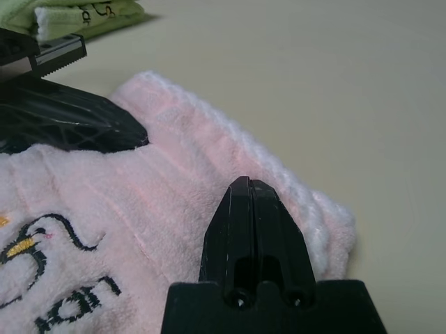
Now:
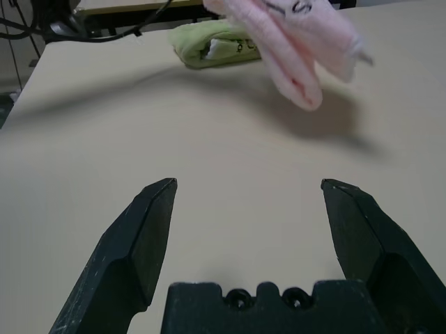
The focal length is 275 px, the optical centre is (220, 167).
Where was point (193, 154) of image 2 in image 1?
hidden
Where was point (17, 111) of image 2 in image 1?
out of view
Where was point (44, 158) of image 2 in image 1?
out of view
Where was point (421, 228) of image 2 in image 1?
[397, 245]
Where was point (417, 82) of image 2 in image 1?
[314, 25]
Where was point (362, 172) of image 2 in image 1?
[295, 171]
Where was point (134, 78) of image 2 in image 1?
out of view
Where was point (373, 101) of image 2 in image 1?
[276, 58]
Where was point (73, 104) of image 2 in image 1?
out of view
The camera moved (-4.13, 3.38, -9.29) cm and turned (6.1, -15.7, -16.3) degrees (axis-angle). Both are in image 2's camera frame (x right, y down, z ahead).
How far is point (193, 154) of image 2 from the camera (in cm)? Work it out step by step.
Same point in image 1: hidden, so can't triangulate
Depth ≈ 25.7 cm
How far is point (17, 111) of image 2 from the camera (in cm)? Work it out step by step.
Same point in image 1: out of view, so can't triangulate
Depth ≈ 32.6 cm
